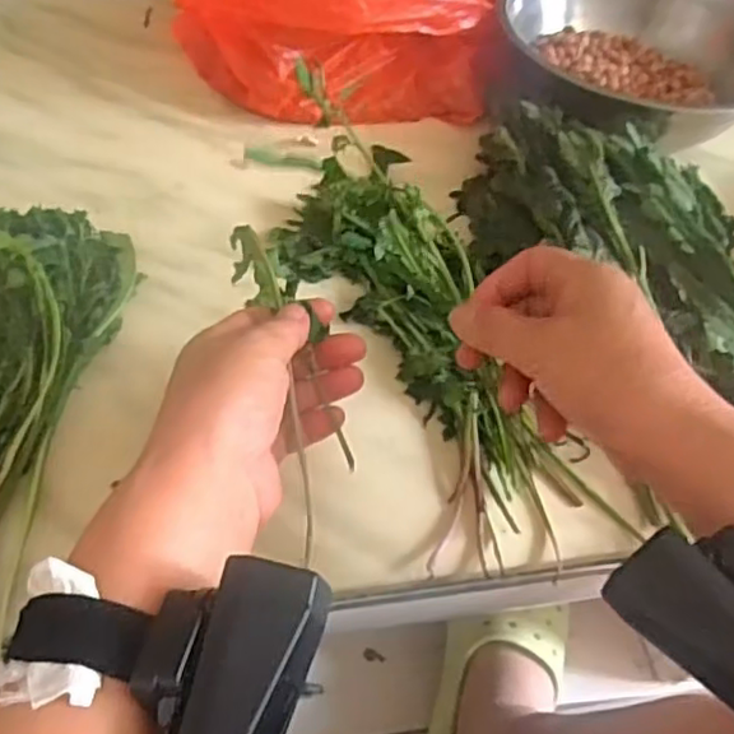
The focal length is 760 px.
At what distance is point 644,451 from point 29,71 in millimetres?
590

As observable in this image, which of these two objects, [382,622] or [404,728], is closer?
[382,622]

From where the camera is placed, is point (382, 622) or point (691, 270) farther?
point (691, 270)

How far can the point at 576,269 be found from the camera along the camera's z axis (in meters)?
0.350

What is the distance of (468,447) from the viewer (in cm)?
44.1

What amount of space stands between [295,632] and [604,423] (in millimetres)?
164

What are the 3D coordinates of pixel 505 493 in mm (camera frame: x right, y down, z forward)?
(76, 70, 429)

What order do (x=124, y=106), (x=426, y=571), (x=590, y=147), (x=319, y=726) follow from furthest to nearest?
(x=319, y=726), (x=124, y=106), (x=590, y=147), (x=426, y=571)

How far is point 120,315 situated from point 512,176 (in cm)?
29.4

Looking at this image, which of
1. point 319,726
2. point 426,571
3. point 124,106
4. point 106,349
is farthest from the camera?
point 319,726

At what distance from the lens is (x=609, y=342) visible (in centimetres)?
32.9

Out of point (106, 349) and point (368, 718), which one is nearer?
point (106, 349)

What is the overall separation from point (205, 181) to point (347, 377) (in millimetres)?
266

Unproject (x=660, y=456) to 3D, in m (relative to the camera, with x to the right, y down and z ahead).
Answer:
(0.117, 0.036, 0.311)

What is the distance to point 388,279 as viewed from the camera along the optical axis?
1.680 feet

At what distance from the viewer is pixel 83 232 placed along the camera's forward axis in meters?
0.486

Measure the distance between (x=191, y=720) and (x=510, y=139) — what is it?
1.492 feet

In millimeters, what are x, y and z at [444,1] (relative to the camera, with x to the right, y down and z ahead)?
(61, -292, 603)

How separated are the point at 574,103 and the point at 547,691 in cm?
48.4

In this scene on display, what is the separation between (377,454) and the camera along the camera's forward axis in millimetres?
438

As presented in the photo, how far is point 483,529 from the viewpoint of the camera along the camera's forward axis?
418mm

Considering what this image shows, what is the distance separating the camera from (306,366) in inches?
15.06

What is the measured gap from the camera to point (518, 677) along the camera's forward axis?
0.648 meters
